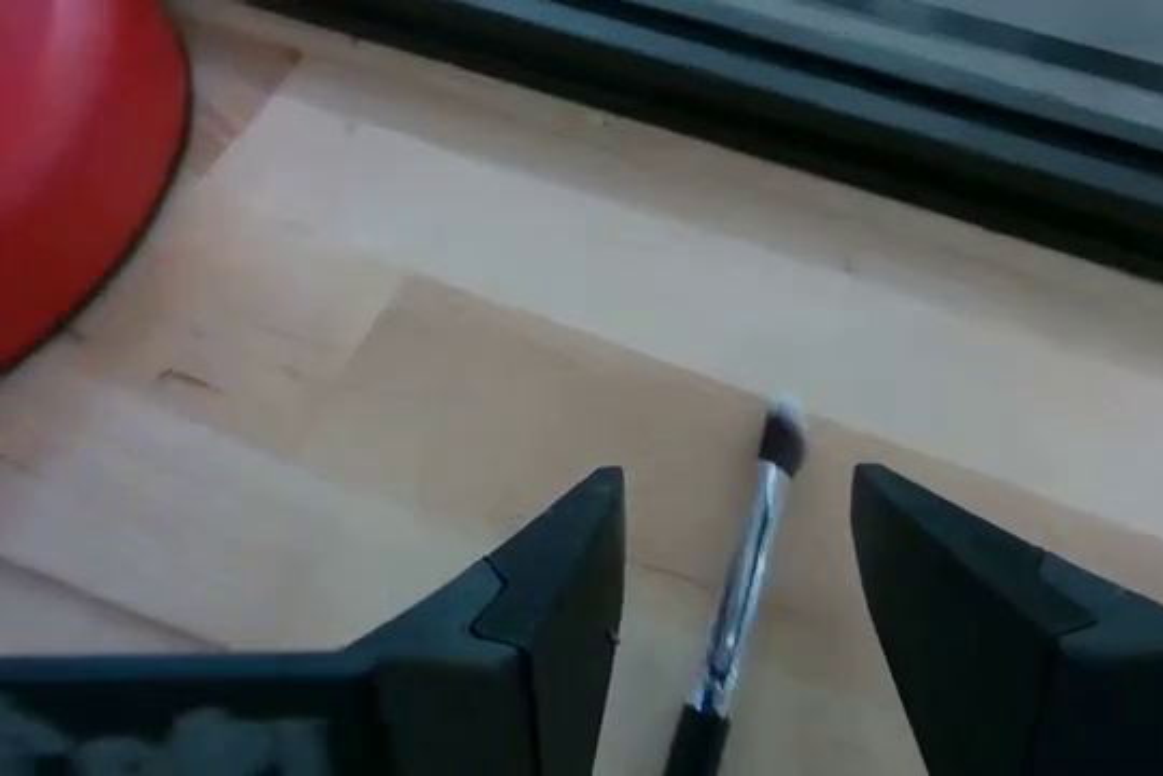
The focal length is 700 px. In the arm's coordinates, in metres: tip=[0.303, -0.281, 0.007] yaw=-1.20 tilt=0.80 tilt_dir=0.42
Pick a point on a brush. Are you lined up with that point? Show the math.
Brush: pixel (701, 733)
Going straight down, the gripper lands at: (750, 521)
Offset right in the image ≈ -0.009 m
Offset up in the image ≈ -0.033 m
Image right, in the arm's axes = (cos(yaw), sin(yaw)) = (cos(-1.20), sin(-1.20)) = (0.362, -0.932)
Image up, in the arm's axes = (-sin(yaw), cos(yaw)) = (0.932, 0.362)
Move = offset right × image right + offset up × image up = -0.009 × (0.362, -0.932) + (-0.033) × (0.932, 0.362) = (-0.034, -0.004) m
New position = tip + move = (0.303, -0.281) + (-0.034, -0.004) = (0.269, -0.285) m
Length of the move = √((-0.034)² + (-0.004)²) = 0.034 m
Lined up (within 0.02 m)? 0.034 ≥ 0.02, so no
